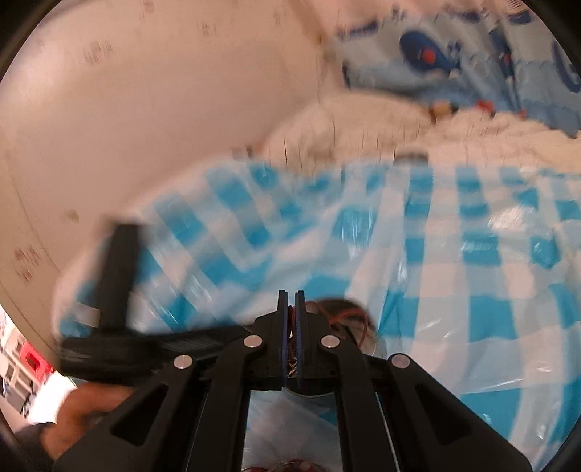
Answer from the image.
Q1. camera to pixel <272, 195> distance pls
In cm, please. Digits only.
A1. 48.3

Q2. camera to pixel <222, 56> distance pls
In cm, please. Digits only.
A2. 68.1

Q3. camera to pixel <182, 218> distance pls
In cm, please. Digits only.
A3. 37.3

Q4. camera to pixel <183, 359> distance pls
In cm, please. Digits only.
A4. 6.5

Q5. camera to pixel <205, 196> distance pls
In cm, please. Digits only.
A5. 39.4

